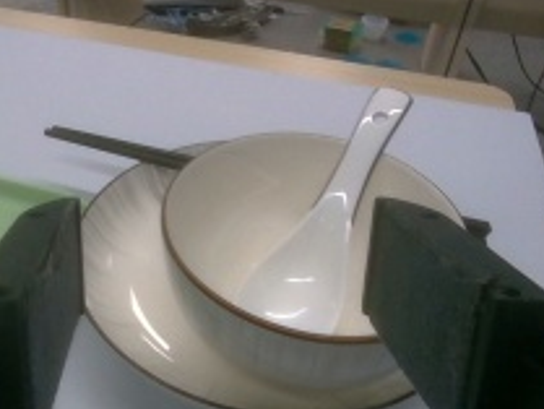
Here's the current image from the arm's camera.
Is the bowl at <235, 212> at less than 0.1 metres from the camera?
No.
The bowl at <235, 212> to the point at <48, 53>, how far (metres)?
0.323 metres.
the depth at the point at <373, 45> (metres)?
2.063 metres.
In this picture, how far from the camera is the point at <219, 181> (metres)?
0.243 metres.
